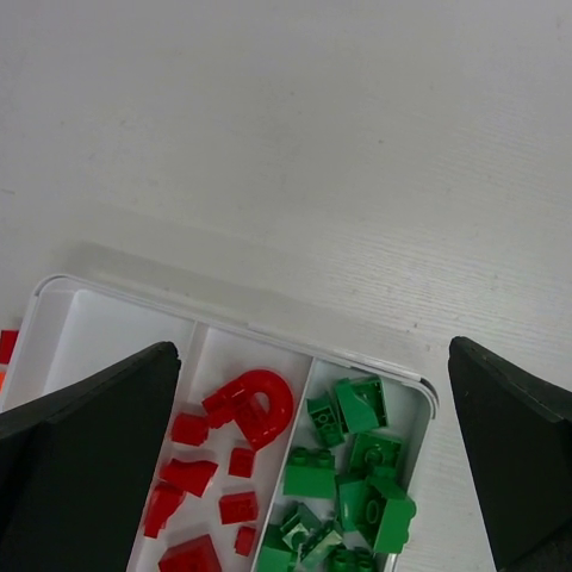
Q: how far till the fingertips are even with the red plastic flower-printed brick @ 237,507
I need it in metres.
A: 0.010 m.
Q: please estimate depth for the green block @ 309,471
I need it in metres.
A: 0.295 m.
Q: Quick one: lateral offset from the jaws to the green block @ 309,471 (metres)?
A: 0.007 m to the left.
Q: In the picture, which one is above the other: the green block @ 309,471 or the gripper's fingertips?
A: The gripper's fingertips.
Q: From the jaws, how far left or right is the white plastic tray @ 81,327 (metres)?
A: 0.171 m to the left.
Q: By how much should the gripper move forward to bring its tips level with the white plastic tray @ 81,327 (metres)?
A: 0.114 m.
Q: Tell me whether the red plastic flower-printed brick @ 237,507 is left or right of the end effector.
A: Left.
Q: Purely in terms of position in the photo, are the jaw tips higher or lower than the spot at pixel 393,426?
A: Higher.
